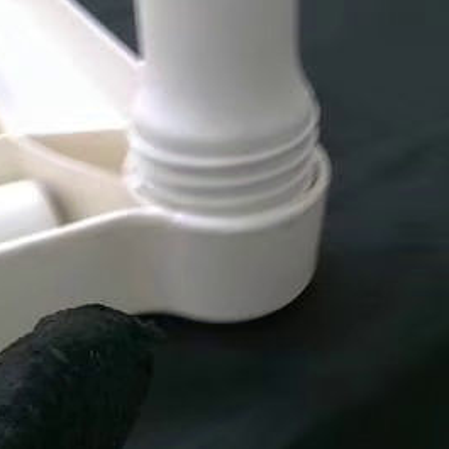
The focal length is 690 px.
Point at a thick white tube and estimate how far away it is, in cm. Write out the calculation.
Position in the image: (224, 116)
Endpoints: (140, 39), (295, 34)
Apparent span = sqrt((295 - 140)**2 + (39 - 34)**2) = 155 px
Physical span ~ 4.0 cm
Depth = focal length * physical span / apparent span = 690 * 4.0 / 155 = 17.8 cm
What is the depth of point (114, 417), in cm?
8.7
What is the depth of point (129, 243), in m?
0.198
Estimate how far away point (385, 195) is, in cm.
26.6
